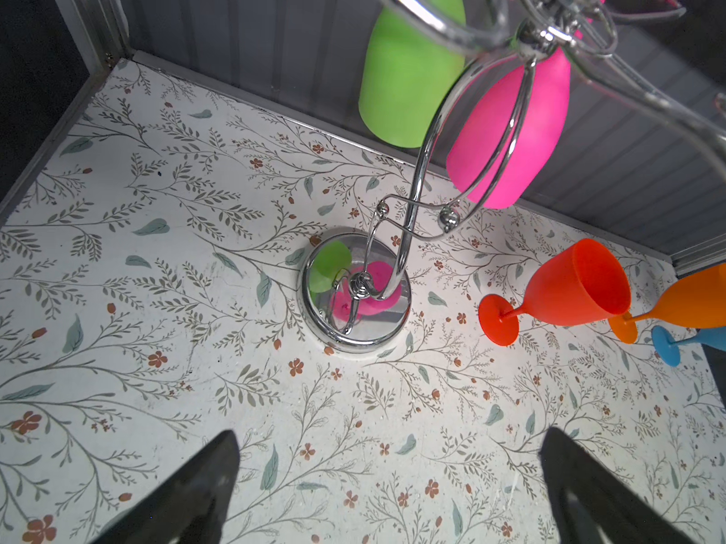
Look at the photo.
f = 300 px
For my depth test, please say which of the spot at pixel [433, 470] and the spot at pixel [588, 508] is the farther object. Answer: The spot at pixel [433, 470].
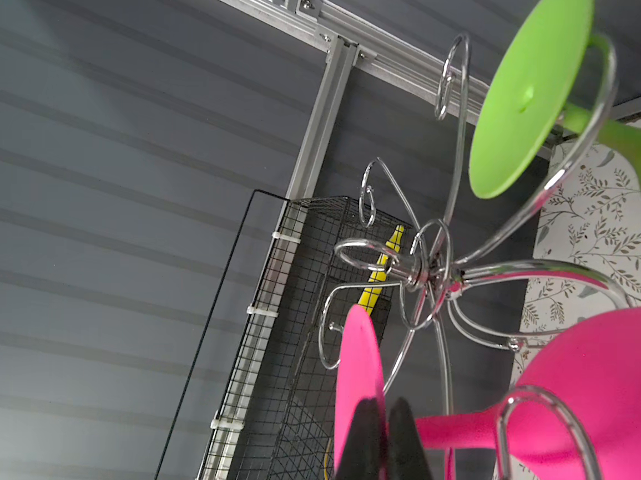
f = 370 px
For my depth test, please say which of the spot at pixel [198, 156] and the spot at pixel [366, 333] is the farther object. Answer: The spot at pixel [198, 156].
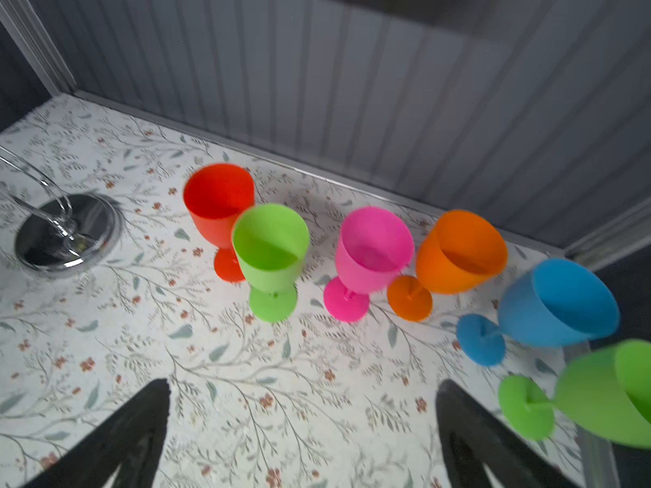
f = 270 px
For my depth test, please say which of the spot at pixel [396, 176] and the spot at pixel [569, 114] is the farther object. Answer: The spot at pixel [396, 176].
